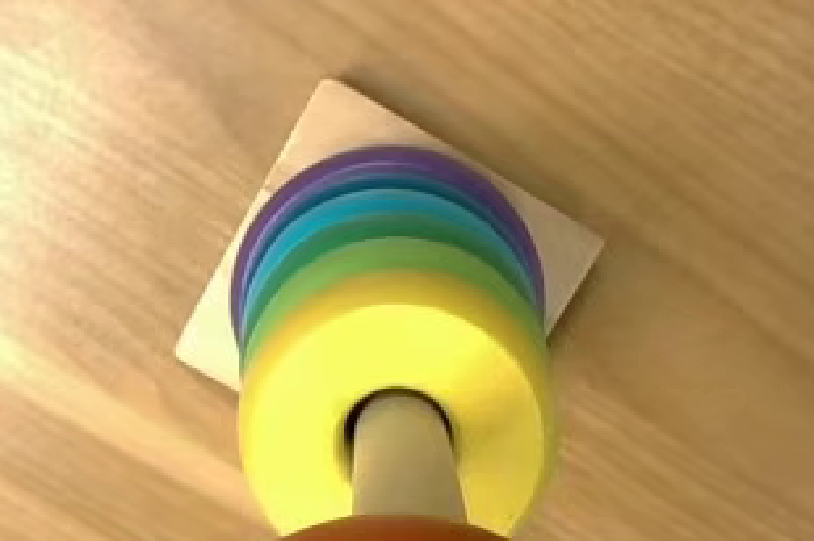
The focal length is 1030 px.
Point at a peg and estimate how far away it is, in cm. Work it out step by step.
Pixel: (403, 453)
Endpoints: (350, 456), (455, 456)
Apparent size = 455 − 350 = 105 px
Physical size ≈ 1.4 cm
Depth = focal length × physical size / apparent size = 1030 × 1.4 / 105 = 13.7 cm
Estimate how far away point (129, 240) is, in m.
0.282
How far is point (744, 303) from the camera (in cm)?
28.9
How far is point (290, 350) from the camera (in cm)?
15.0
